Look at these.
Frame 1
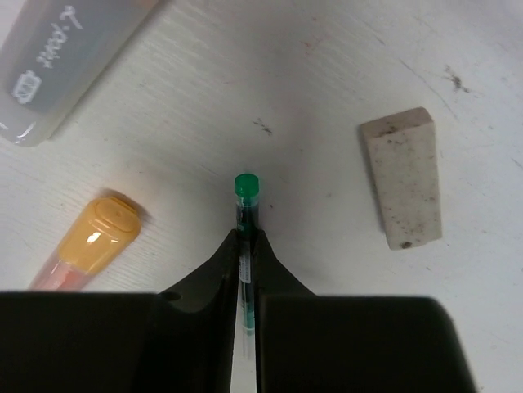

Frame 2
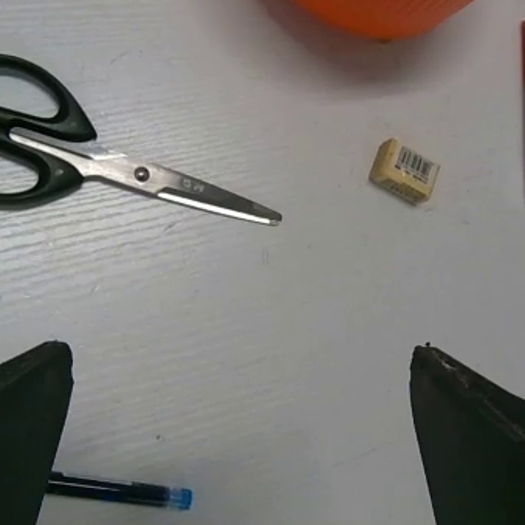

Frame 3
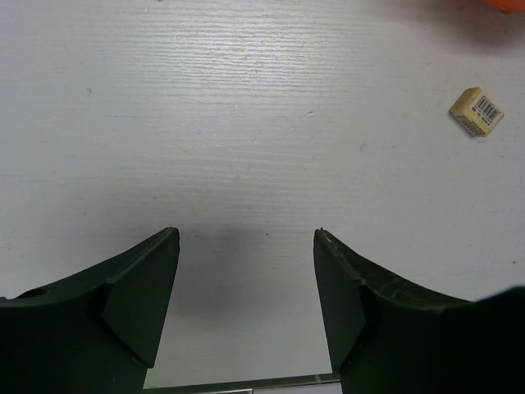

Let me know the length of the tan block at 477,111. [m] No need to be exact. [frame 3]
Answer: About 0.04 m
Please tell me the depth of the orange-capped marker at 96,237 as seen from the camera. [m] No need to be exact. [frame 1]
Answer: About 0.13 m
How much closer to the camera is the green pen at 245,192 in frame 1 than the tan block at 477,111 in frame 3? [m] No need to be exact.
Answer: 0.11 m
